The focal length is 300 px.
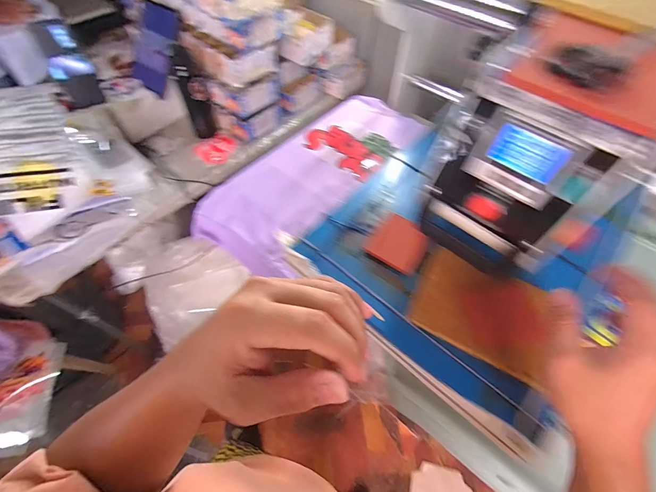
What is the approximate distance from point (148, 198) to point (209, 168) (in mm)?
197

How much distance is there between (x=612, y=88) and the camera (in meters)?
0.26

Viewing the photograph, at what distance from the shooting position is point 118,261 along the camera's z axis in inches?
55.82

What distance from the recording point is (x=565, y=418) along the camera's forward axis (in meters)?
0.24

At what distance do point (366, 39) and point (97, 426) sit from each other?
128.9 cm

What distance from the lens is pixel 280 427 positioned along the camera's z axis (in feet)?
4.07

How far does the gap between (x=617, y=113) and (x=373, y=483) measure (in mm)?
1375

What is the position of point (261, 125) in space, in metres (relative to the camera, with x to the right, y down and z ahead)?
(-0.233, -0.421, 1.051)

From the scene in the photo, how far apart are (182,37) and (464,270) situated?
104.6 cm

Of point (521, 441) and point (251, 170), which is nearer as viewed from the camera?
point (521, 441)

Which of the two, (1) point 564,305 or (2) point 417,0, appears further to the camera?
(2) point 417,0

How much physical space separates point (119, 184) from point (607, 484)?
100.2cm

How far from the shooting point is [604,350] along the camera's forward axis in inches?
9.14

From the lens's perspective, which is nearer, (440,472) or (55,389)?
(55,389)

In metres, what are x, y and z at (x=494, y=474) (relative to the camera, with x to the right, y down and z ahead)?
(0.262, 0.360, 0.473)

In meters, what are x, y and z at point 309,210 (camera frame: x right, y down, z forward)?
(-0.043, -0.084, 0.705)

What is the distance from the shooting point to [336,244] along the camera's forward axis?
0.50m

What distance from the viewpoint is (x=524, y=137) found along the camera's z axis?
300 millimetres

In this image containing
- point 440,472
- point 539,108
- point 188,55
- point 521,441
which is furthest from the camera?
point 440,472

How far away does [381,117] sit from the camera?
2.970ft

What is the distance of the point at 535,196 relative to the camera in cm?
31.3

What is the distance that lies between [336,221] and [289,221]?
0.19 meters

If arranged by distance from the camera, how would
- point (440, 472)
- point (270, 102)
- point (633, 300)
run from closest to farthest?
point (633, 300), point (270, 102), point (440, 472)
